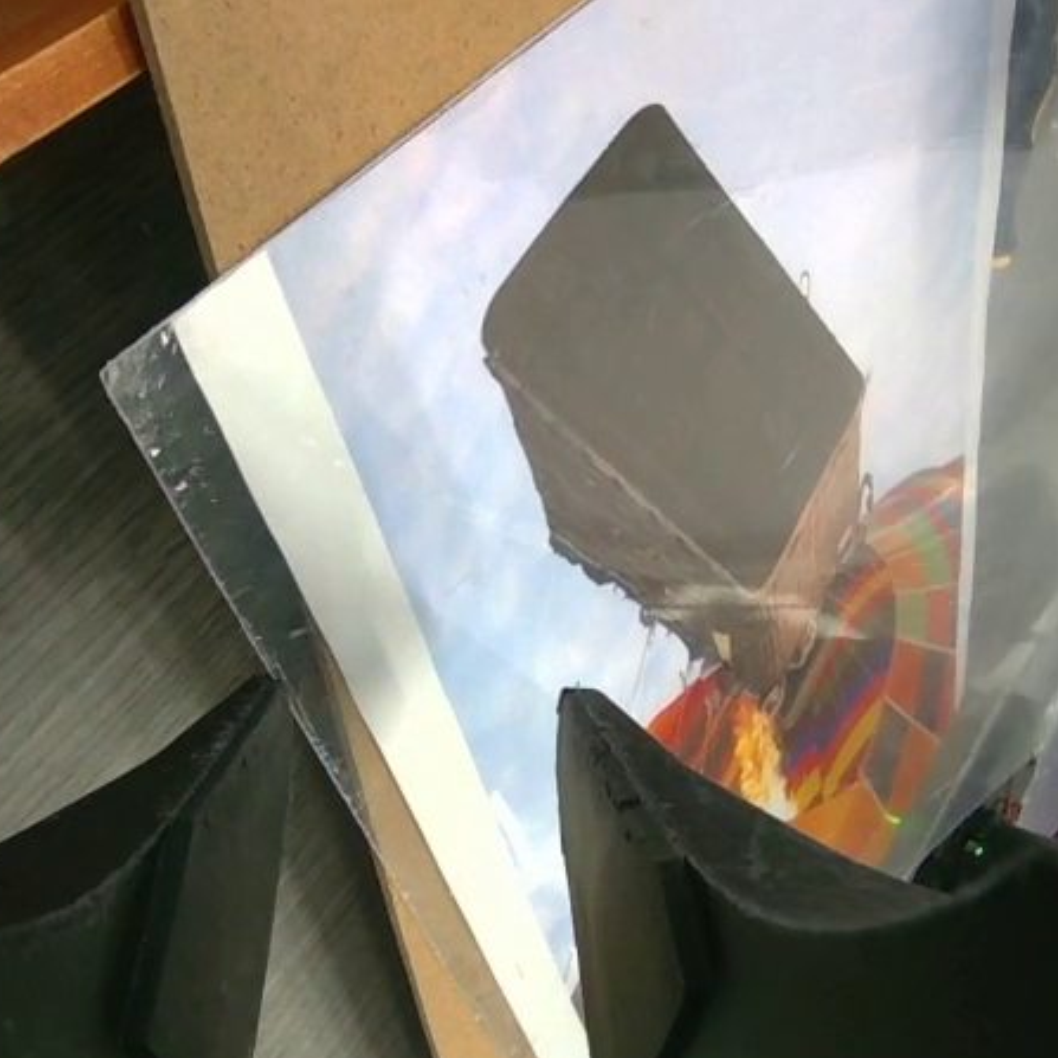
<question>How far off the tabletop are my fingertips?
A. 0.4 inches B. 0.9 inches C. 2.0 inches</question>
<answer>C</answer>
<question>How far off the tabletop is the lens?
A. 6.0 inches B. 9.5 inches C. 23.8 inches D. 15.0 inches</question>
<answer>A</answer>
